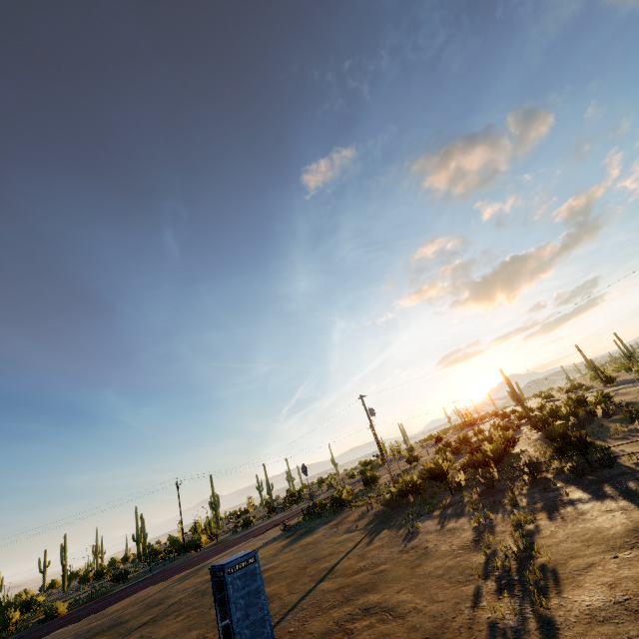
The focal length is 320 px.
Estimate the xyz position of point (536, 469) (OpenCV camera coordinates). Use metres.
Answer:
(11.60, 8.02, 17.06)

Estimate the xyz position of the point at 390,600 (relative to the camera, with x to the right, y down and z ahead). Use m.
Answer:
(2.16, 8.52, 9.69)

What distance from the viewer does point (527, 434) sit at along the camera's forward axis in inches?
1334

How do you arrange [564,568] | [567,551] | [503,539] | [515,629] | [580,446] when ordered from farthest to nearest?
[580,446] > [503,539] > [567,551] > [564,568] > [515,629]

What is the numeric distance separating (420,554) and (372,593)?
9.18 ft

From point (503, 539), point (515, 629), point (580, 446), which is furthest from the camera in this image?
point (580, 446)

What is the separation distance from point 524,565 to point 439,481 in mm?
17191

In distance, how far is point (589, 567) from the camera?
25.3ft

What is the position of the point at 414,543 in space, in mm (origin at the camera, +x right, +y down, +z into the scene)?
(4138, 9729, 13867)

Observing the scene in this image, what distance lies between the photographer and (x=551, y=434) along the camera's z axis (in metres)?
24.3

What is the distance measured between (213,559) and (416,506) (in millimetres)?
18977

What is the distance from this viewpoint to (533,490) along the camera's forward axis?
15.3 m

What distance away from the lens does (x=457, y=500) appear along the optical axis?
18.4 metres

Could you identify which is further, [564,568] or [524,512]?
[524,512]

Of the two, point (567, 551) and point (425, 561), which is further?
point (425, 561)

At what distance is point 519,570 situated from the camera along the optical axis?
870 cm

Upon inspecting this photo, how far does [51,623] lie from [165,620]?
18174 mm

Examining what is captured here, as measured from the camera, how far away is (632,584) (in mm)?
6598

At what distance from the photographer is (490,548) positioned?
10781 millimetres

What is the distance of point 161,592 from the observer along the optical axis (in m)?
21.8

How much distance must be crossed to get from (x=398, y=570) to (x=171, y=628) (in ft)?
36.0

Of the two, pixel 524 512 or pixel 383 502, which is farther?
pixel 383 502

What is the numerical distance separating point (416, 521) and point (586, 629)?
12.3 meters
